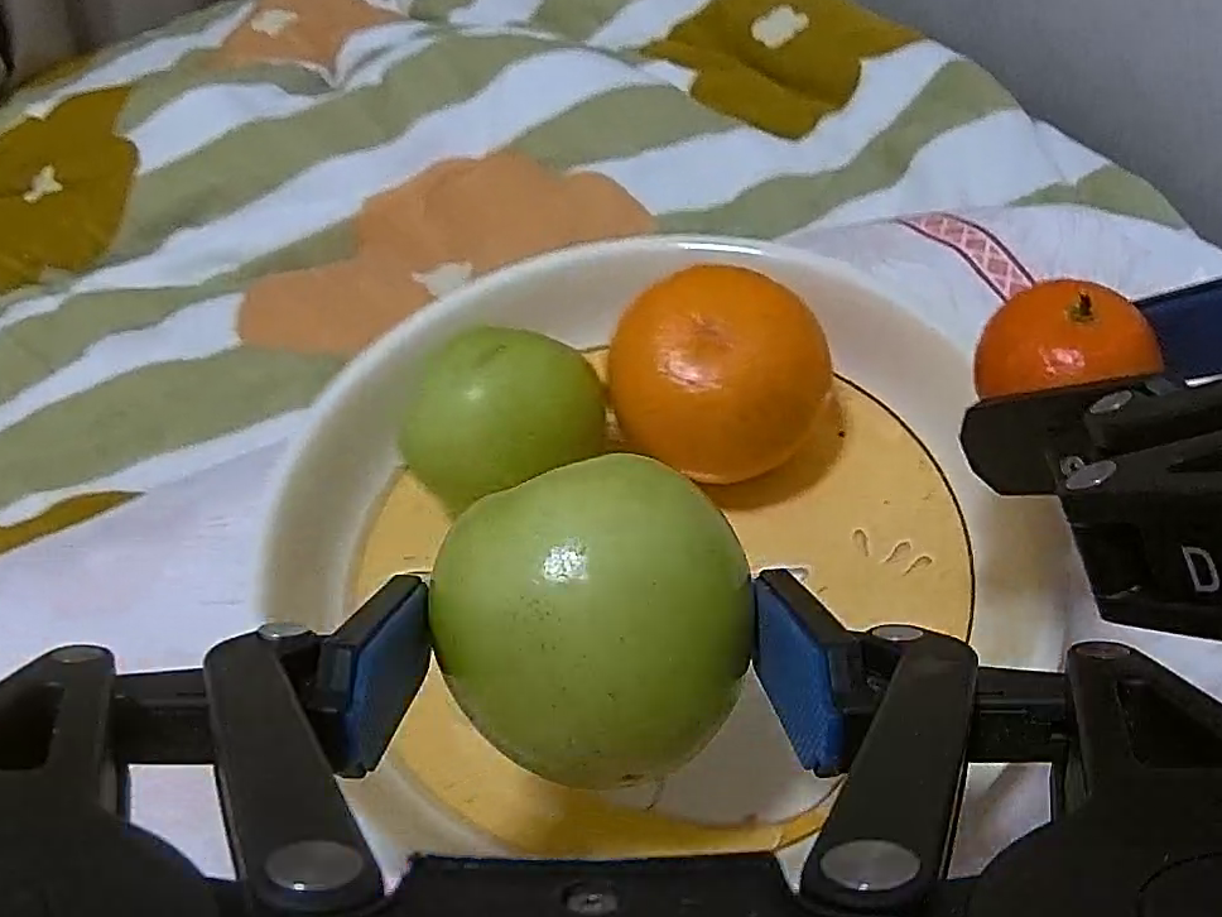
the green apple at pixel (590,611) grip opening: 4.8 cm
closest between the orange at pixel (716,361) and the green apple at pixel (590,611): the green apple
depth of the plate: 24.0 cm
